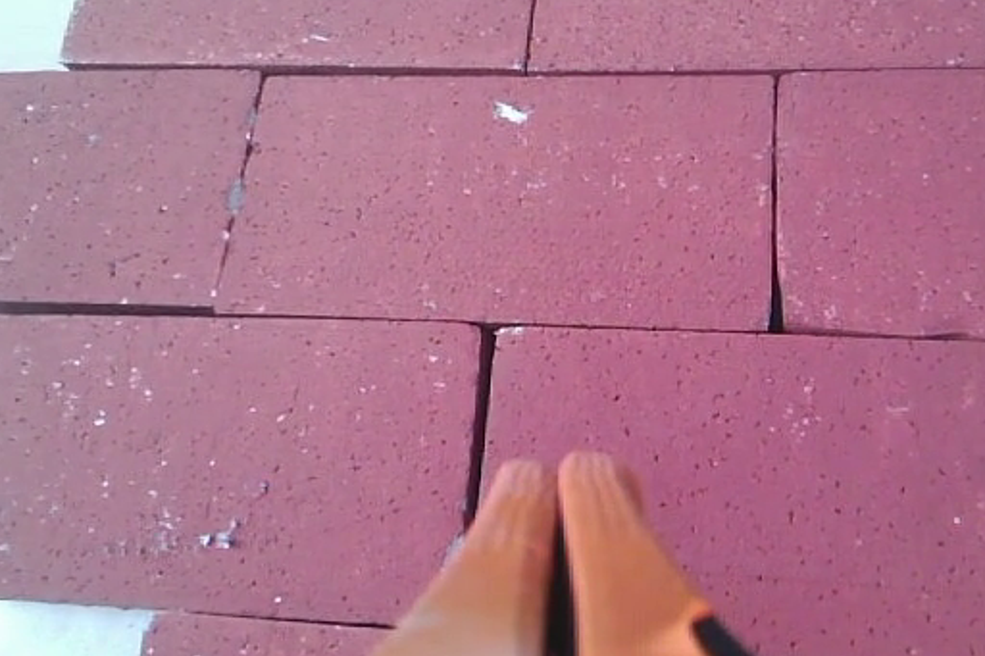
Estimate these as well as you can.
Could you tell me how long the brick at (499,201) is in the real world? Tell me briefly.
Roughly 0.233 m.
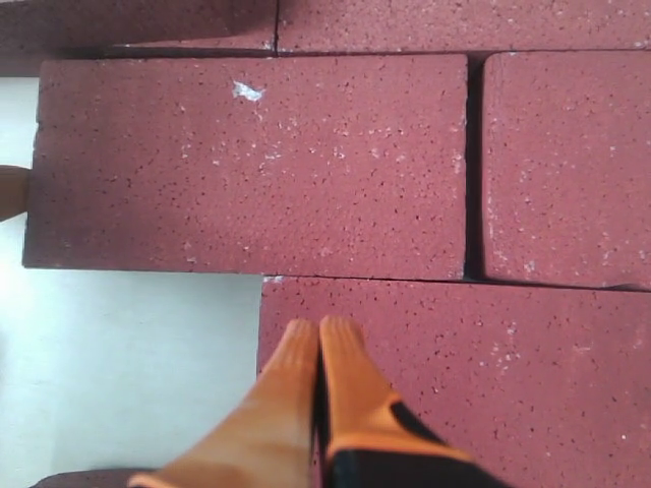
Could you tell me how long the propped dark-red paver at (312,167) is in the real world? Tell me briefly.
Roughly 0.235 m.
